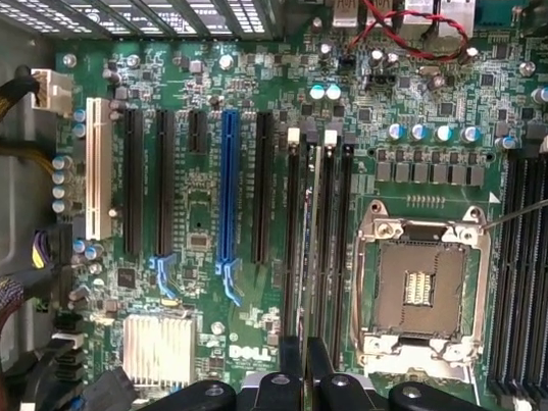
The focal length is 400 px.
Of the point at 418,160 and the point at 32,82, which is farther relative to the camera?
the point at 418,160

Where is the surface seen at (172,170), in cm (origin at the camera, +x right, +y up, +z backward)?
(-6.3, 2.2, -24.8)

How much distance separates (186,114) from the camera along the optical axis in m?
0.246

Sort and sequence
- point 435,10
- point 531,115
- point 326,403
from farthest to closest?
1. point 531,115
2. point 435,10
3. point 326,403

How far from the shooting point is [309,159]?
0.236m

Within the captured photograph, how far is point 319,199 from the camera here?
240 mm

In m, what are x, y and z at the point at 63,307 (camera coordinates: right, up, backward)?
(-0.139, -0.068, -0.264)

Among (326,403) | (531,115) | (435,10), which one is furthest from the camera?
(531,115)

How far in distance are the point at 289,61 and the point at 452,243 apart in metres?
0.143

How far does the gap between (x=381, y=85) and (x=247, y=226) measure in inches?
4.54

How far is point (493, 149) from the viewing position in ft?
0.753

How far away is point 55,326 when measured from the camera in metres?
0.261

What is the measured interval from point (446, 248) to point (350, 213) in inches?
2.33

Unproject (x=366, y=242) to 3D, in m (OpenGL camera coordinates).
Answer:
(0.055, -0.022, -0.241)

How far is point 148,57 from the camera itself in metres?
0.244

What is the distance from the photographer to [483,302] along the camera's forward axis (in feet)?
0.780

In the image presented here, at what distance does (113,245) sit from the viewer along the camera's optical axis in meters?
0.259

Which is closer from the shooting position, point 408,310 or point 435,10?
point 435,10

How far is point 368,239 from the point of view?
240mm

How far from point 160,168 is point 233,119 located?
0.054 metres

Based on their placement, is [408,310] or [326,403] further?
[408,310]

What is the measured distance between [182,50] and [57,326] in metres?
0.195

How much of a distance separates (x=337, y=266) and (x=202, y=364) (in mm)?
109
